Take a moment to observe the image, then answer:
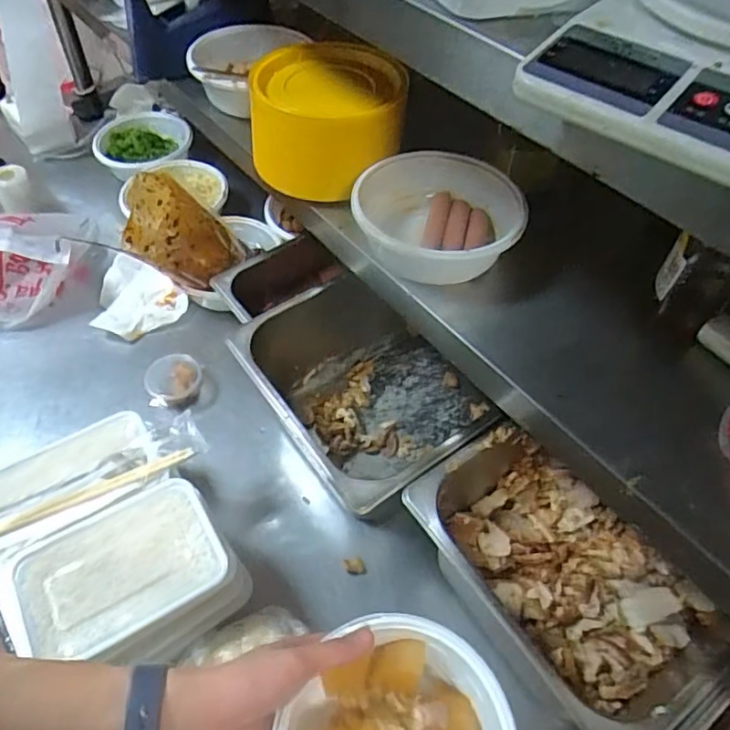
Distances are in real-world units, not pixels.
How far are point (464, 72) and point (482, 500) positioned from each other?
17.17 inches

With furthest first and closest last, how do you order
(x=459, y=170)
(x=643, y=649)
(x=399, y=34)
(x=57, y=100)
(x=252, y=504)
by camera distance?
(x=57, y=100)
(x=252, y=504)
(x=459, y=170)
(x=643, y=649)
(x=399, y=34)

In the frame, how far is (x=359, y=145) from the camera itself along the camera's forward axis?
625 mm

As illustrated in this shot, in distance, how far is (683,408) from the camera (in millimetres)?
520

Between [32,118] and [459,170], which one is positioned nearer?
[459,170]

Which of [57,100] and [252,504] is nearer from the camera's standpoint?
[252,504]

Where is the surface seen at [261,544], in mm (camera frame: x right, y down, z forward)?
(-119, 205, 673)

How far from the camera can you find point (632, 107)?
27.4 cm

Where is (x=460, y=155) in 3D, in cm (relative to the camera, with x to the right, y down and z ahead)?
(10.0, -21.9, 61.5)

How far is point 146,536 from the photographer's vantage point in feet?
1.733

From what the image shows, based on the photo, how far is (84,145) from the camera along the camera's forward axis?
1120mm

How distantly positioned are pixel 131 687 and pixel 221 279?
20.94 inches

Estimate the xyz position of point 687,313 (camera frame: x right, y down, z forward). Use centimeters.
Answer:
(29.4, -4.7, 53.5)

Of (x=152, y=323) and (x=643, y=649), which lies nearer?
(x=643, y=649)

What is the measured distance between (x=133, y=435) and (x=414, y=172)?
40.9cm

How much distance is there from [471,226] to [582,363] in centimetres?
20.1

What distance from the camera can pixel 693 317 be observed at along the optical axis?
1.752ft

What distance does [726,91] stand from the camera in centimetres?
28.0

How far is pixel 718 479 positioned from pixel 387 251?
0.344 m

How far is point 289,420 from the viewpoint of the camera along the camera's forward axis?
58.8 cm

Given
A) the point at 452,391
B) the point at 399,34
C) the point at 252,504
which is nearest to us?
the point at 399,34

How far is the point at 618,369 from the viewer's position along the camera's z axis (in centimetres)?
53.2

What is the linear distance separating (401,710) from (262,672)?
0.123 metres
